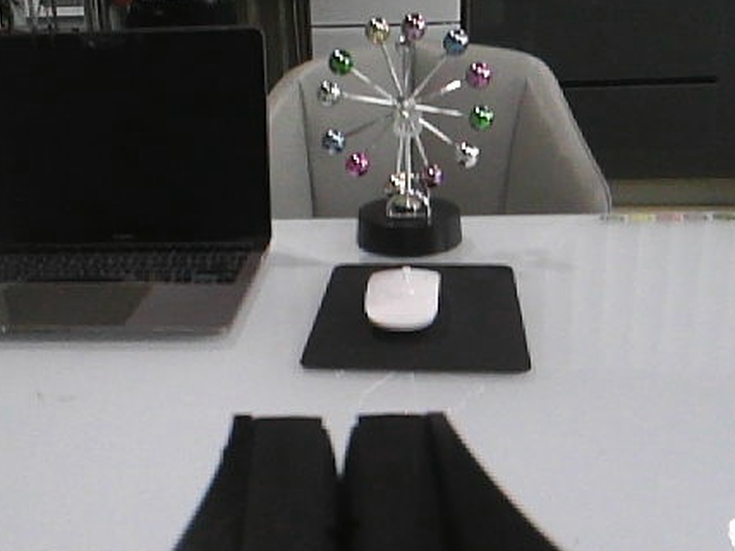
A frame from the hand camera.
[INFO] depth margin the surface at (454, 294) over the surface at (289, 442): 0.60 m
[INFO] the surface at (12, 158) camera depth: 0.82 m
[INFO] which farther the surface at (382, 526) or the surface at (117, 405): The surface at (117, 405)
